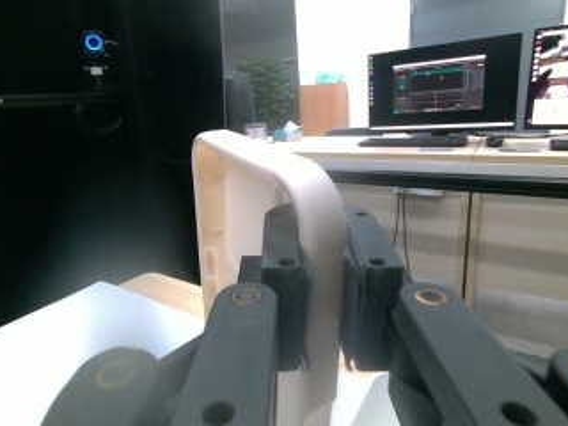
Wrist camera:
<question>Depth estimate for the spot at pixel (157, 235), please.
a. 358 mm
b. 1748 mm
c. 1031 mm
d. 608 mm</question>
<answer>b</answer>
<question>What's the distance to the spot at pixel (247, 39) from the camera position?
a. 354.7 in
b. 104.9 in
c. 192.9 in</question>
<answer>c</answer>
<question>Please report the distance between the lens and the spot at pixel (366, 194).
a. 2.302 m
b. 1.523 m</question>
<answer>b</answer>
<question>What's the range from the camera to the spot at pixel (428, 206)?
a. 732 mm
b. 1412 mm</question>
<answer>b</answer>
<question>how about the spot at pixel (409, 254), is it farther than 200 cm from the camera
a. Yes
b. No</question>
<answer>b</answer>
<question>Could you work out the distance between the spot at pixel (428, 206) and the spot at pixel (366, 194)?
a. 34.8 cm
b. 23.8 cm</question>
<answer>b</answer>
